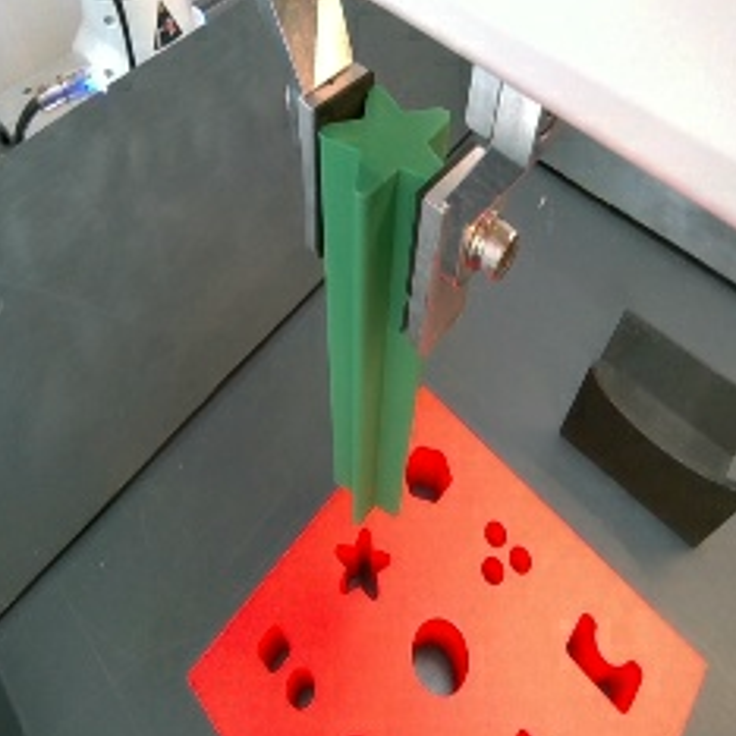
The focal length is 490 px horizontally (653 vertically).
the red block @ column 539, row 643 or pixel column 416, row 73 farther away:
pixel column 416, row 73
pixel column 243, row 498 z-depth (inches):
16
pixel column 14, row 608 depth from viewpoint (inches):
14
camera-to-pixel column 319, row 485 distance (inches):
16
